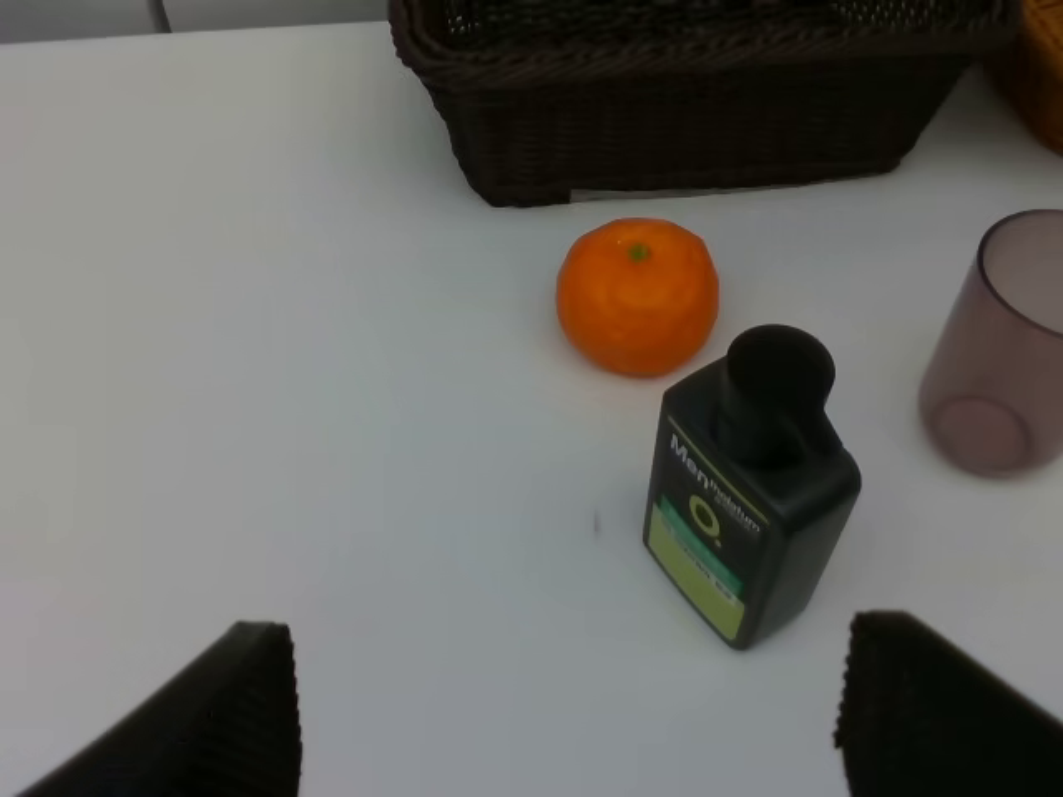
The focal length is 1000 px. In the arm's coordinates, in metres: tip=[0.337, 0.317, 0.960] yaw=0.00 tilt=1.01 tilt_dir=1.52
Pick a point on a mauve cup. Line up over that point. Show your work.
Mauve cup: at (990, 397)
Where the gripper would land: below the image
Gap right in the image ≈ 0.187 m
Gap up in the image ≈ 0.178 m
Image right, in the arm's axes = (cos(yaw), sin(yaw)) = (cos(0.00), sin(0.00)) = (1.000, 0.000)
Image up, in the arm's axes = (-sin(yaw), cos(yaw)) = (0.000, 1.000)
Move = gap right · image right + gap up · image up = 0.187 · (1.000, 0.000) + 0.178 · (0.000, 1.000) = (0.187, 0.178) m
Target = tip + move = (0.337, 0.317) + (0.187, 0.178) = (0.524, 0.495) m
Distance to move = √(0.187² + 0.178²) = 0.258 m
Already lined up (within 0.02 m)? 0.258 ≥ 0.02, so no
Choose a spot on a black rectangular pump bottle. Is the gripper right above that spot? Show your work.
Black rectangular pump bottle: at (754, 482)
Where the gripper would land: below the image
Gap right in the image ≈ 0.076 m
Gap up in the image ≈ 0.113 m
Image right, in the arm's axes = (cos(yaw), sin(yaw)) = (cos(0.00), sin(0.00)) = (1.000, 0.000)
Image up, in the arm's axes = (-sin(yaw), cos(yaw)) = (0.000, 1.000)
Move = gap right · image right + gap up · image up = 0.076 · (1.000, 0.000) + 0.113 · (0.000, 1.000) = (0.076, 0.113) m
Target = tip + move = (0.337, 0.317) + (0.076, 0.113) = (0.413, 0.430) m
Distance to move = √(0.076² + 0.113²) = 0.136 m
Lined up (within 0.02 m)? 0.136 ≥ 0.02, so no
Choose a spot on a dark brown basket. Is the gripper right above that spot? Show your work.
Dark brown basket: at (562, 98)
Where the gripper would land: below the image
Gap right in the image ≈ 0.024 m
Gap up in the image ≈ 0.339 m
Image right, in the arm's axes = (cos(yaw), sin(yaw)) = (cos(0.00), sin(0.00)) = (1.000, 0.000)
Image up, in the arm's axes = (-sin(yaw), cos(yaw)) = (0.000, 1.000)
Move = gap right · image right + gap up · image up = 0.024 · (1.000, 0.000) + 0.339 · (0.000, 1.000) = (0.024, 0.339) m
Target = tip + move = (0.337, 0.317) + (0.024, 0.339) = (0.361, 0.656) m
Distance to move = √(0.024² + 0.339²) = 0.340 m
Lined up (within 0.02 m)? 0.340 ≥ 0.02, so no
